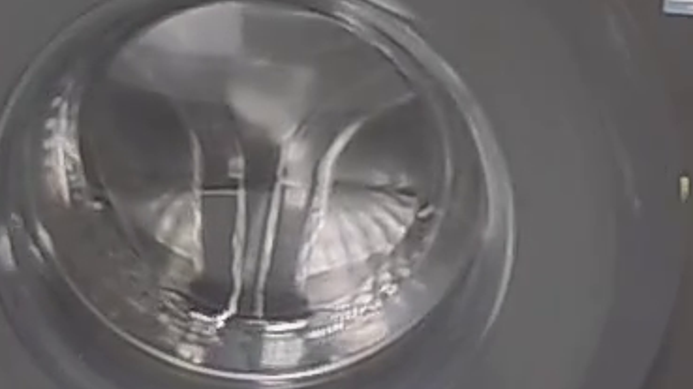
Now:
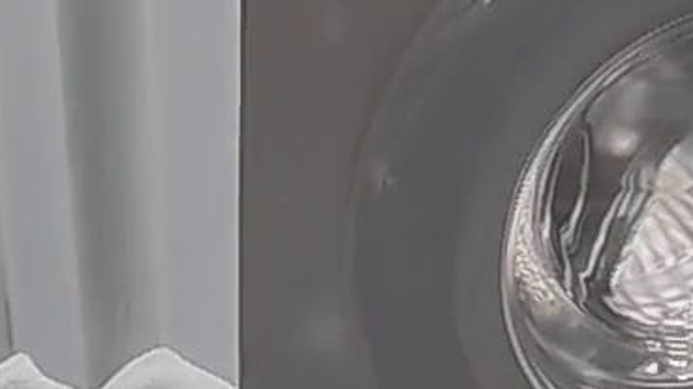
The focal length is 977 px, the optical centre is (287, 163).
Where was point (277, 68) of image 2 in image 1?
out of view
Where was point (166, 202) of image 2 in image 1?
out of view
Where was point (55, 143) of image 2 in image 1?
out of view
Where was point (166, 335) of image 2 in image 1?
out of view
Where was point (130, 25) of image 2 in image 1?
out of view
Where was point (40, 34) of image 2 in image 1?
out of view
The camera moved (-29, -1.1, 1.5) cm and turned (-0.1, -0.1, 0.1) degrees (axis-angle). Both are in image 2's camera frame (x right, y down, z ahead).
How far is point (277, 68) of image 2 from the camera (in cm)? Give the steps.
In image 1: out of view, so can't triangulate
Depth by eye ≈ 51.4 cm
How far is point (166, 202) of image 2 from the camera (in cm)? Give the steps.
In image 1: out of view, so can't triangulate
Depth by eye ≈ 112.2 cm
